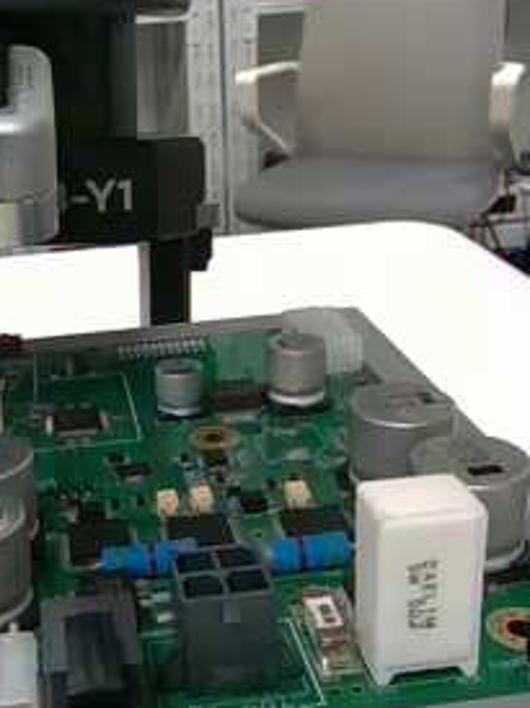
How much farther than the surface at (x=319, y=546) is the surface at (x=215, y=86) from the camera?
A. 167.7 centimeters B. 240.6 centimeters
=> B
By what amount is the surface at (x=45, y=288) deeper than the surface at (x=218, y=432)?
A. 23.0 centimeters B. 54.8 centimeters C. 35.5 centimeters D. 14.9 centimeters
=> B
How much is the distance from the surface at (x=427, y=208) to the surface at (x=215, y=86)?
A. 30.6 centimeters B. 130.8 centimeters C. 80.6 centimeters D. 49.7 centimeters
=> C
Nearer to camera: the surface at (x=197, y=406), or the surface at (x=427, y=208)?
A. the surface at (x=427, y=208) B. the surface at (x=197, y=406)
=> B
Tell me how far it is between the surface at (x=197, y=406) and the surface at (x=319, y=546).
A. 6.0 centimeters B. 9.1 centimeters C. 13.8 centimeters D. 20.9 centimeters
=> A
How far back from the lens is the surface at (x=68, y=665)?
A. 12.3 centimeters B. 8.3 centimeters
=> A
